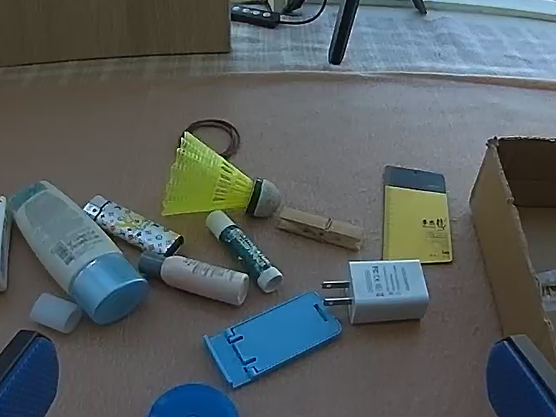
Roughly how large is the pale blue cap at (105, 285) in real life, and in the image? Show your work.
Physical span ≈ 4.0 cm
Endpoints: (85, 265), (131, 312)
Span in the image = sqrt((131 - 85)^2 + (312 - 265)^2) = 66 px
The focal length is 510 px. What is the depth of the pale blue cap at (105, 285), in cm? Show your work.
Distance from the camera = focal length * physical span / span in the image = 510 * 4.0 / 66 = 30.9 cm
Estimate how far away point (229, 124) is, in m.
0.446
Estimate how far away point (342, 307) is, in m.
0.315
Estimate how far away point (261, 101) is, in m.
0.474
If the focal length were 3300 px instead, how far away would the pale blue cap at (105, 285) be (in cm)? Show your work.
Distance from the camera = focal length * physical span / span in the image = 3300 * 4.0 / 66 = 200.0 cm
